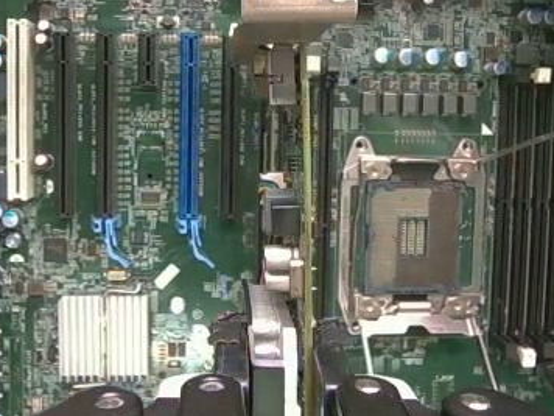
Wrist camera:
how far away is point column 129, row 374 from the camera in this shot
Roughly 30.9 cm.
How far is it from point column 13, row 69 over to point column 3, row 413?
roughly 17.2 cm
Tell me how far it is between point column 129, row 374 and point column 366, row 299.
Around 12.5 cm, point to point.
